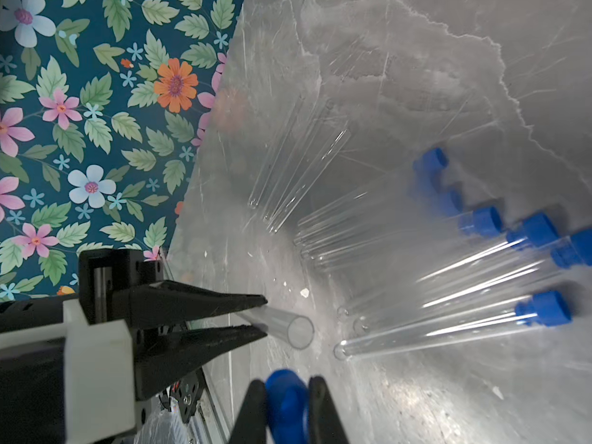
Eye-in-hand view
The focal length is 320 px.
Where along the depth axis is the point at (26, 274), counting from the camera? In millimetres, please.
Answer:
663
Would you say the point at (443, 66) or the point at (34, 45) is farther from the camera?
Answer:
point at (34, 45)
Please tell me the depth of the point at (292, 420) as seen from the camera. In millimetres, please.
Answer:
86
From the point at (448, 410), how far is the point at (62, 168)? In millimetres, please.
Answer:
742
